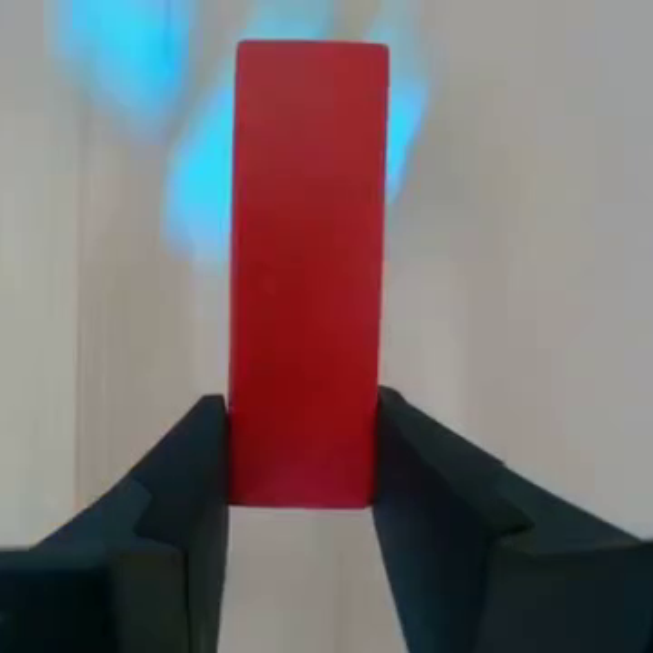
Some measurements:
How far should the jaws open to grab the red bar block?
[A] 4.8 centimeters
[B] 2.5 centimeters
-> B
The red bar block, length end to end?
[A] 69.8 centimeters
[B] 15.7 centimeters
[C] 7.4 centimeters
[D] 33.1 centimeters
-> C
Please tell me the depth of the red bar block as seen from the camera.
[A] 9.5 centimeters
[B] 5.8 centimeters
-> A
